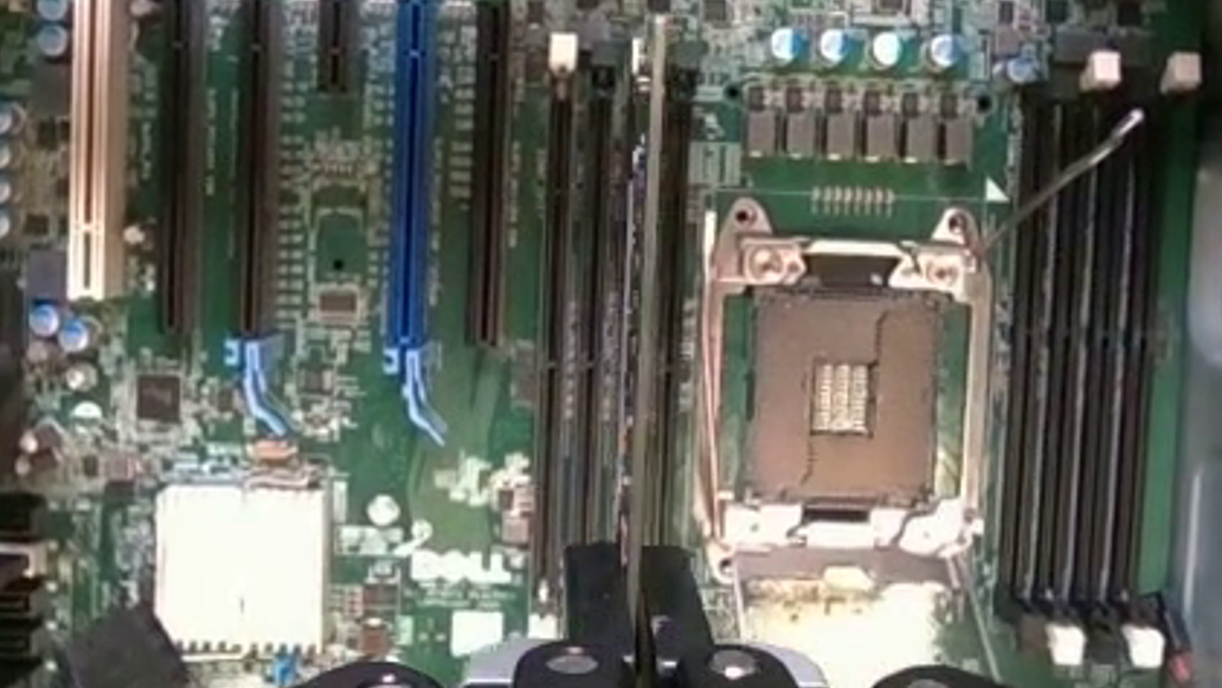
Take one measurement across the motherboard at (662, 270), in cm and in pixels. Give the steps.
Actual size ~ 31.1 cm
Opposite edges: (15, 300), (1186, 247)
Size in the image = sqrt((1186 - 15)**2 + (300 - 247)**2) = 1172 px
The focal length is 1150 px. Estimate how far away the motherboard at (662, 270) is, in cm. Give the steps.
Distance = focal length * actual size / size in the image = 1150 * 31.1 / 1172 = 30.5 cm
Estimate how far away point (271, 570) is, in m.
0.300
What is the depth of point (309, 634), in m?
0.301
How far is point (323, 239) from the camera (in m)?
0.304
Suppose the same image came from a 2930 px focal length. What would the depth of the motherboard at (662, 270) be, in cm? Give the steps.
Distance = focal length * actual size / size in the image = 2930 * 31.1 / 1172 = 77.8 cm
